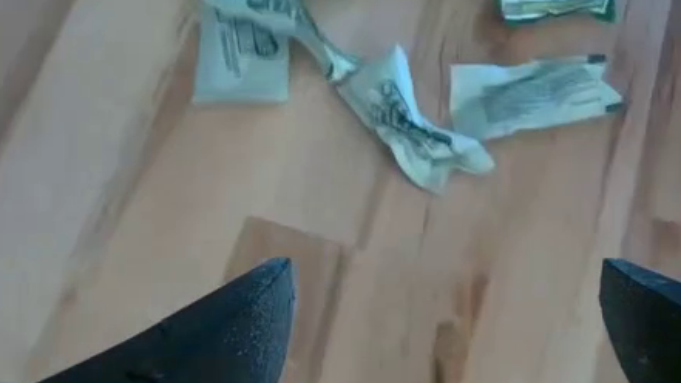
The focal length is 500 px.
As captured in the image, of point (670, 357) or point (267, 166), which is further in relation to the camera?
point (267, 166)

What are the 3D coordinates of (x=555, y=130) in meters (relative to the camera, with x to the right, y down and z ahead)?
(0.081, -0.023, 0.180)

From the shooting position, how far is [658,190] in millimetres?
173

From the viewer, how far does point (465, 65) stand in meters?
0.18

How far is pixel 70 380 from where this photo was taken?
0.06 m

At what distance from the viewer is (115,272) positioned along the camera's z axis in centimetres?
18.0

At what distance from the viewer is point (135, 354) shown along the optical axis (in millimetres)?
70

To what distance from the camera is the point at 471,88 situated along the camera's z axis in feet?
0.59

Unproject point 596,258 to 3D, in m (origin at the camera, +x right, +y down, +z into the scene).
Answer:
(0.092, 0.024, 0.170)

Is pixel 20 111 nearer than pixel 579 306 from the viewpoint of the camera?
No

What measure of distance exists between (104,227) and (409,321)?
0.11m

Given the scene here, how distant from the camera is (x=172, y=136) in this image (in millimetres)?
189

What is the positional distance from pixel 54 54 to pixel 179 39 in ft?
0.15

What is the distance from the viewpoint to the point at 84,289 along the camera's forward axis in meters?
0.18

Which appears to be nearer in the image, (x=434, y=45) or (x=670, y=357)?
(x=670, y=357)

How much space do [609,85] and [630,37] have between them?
0.103 ft

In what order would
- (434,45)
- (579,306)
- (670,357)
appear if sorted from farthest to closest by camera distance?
(434,45) → (579,306) → (670,357)

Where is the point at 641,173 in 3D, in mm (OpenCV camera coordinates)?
(113, -7, 174)

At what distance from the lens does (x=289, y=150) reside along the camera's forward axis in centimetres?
18.5

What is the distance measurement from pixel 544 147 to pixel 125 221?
15.2cm

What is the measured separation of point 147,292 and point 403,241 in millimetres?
89

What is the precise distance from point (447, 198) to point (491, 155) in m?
0.02

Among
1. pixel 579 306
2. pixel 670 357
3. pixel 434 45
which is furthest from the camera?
pixel 434 45
